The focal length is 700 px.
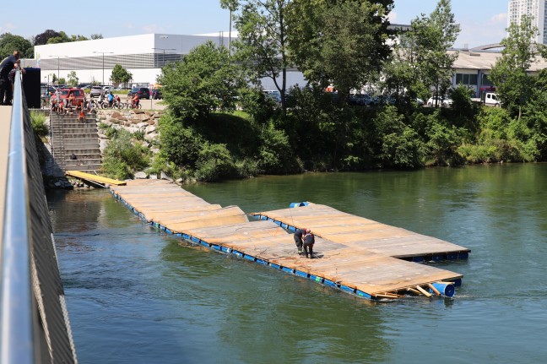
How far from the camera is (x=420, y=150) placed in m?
56.2

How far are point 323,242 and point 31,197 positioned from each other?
22.8 m

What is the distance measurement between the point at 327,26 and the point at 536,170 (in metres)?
20.5

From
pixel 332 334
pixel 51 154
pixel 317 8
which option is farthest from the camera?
pixel 317 8

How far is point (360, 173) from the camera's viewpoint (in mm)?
53656

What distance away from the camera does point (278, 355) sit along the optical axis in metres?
17.2

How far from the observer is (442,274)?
75.9 feet

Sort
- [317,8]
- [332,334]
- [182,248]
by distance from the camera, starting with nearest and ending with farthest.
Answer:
[332,334]
[182,248]
[317,8]

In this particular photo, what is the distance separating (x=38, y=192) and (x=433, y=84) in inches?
2174

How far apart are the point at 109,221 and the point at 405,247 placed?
14776 mm

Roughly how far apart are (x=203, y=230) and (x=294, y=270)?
705 cm

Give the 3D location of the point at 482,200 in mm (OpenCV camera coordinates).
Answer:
(12093, 1075, 40594)

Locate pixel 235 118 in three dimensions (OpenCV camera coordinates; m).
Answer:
(-2.91, -4.90, 54.28)

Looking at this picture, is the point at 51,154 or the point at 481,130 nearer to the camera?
the point at 51,154

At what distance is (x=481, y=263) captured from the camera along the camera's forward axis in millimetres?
26125

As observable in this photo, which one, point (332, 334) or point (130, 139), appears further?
point (130, 139)

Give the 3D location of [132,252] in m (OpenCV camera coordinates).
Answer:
(-5.53, 2.76, 27.61)

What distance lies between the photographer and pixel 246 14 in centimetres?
5309

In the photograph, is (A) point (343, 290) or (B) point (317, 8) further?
(B) point (317, 8)

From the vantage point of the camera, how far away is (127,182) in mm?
42938

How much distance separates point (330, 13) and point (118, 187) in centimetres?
2281

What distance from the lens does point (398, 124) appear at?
56469 millimetres

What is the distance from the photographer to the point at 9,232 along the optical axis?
282cm
